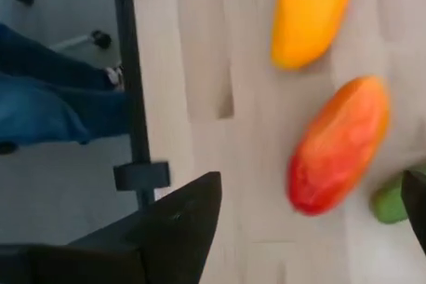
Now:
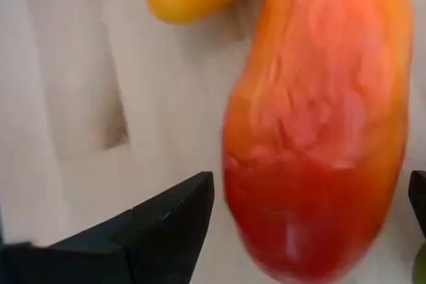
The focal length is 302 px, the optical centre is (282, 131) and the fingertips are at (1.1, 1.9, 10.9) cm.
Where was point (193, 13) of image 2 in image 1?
[294, 67]
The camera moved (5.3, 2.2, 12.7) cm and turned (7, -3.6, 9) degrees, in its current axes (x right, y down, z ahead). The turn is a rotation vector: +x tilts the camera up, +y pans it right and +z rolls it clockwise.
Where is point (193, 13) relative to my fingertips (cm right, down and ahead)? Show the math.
Same point in image 1: (294, 67)
Lens distortion: small
Without the rotation = (294, 67) rotated by (-7, 3.6, -9) degrees = (305, 102)
Disparity in x = 305 - 193 = 112 px
Pixels from centre = 305 - 282 = 23 px
Depth = (focal length * move right - pixels from centre * move ahead) / disparity = (302 * 5.3 - 23 * 12.7) / 112 = (1600.6 - 292.1) / 112 = 1308.5 / 112 = 11.7 cm
Right of the camera = (x - centre x) * depth / focal length = (193 - 282) * 11.7 / 302 = -3.4 cm
Down from the camera = (y - centre y) * depth / focal length = (13 - 131) * 11.7 / 302 = -4.6 cm
From the fingertips = (right, down, depth) - fingertips = (-3.4, -4.6, 11.7) - (1.1, 1.9, 10.9) = (-4.5, -6.5, 0.8) cm
Would closing now pinch that exact spot? no
